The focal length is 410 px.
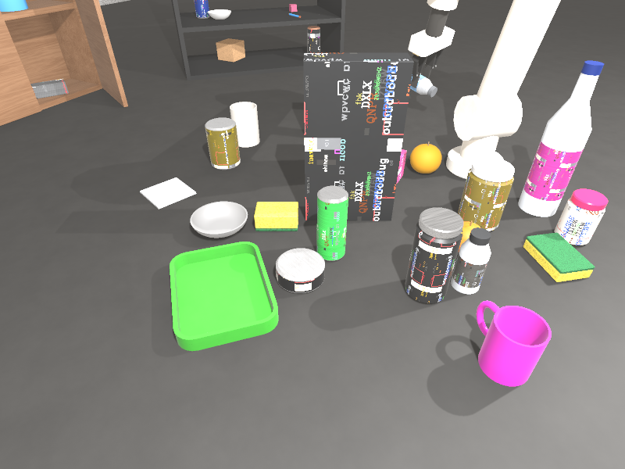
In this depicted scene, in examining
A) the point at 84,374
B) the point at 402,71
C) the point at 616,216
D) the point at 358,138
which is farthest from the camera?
the point at 616,216

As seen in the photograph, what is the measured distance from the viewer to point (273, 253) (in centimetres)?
77.4

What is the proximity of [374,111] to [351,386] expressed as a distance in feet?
1.48

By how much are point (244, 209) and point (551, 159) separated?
613mm

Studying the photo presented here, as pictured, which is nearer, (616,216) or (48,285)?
(48,285)

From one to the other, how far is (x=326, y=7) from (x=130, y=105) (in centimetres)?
94.6

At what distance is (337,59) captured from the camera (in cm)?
67.5

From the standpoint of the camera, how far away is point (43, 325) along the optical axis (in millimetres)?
638

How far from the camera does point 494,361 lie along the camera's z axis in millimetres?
546

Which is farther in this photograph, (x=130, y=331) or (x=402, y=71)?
(x=402, y=71)

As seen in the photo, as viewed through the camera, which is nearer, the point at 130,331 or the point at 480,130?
the point at 130,331

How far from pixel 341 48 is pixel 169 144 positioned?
3.030 feet

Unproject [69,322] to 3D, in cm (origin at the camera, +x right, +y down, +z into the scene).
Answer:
(-38.0, 13.8, 64.2)

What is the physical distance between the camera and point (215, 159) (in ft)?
3.33

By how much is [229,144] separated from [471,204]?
56.9 centimetres

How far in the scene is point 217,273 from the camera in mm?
727

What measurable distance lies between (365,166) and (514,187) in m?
0.42

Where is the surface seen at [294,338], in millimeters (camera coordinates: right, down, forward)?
(-27, 156, 618)

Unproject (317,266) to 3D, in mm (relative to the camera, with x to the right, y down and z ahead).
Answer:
(9, 54, 694)

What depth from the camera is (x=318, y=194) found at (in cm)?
69.3

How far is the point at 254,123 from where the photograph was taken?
1.11 metres

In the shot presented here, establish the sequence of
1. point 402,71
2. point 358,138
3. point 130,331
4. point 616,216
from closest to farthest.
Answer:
1. point 130,331
2. point 402,71
3. point 358,138
4. point 616,216

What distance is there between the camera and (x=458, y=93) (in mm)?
1481
